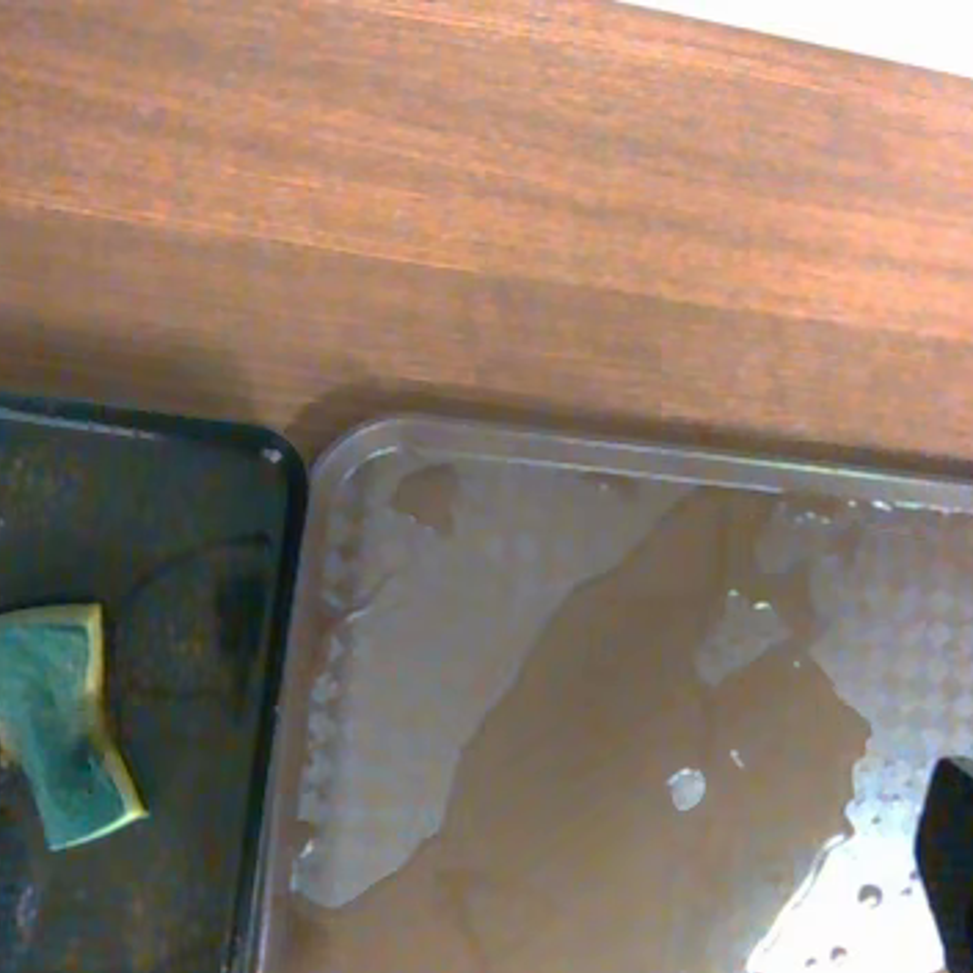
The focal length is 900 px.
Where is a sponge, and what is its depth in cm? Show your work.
Pixel: (28, 657)
Opposite edges: (18, 613), (69, 845)
Apparent size = sqrt((69 - 18)^2 + (845 - 613)^2) = 238 px
Real size: about 9.6 cm
Depth = focal length * real size / apparent size = 900 * 9.6 / 238 = 36.3 cm
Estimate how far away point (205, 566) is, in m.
0.396
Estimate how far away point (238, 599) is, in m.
0.398
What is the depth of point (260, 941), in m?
0.387
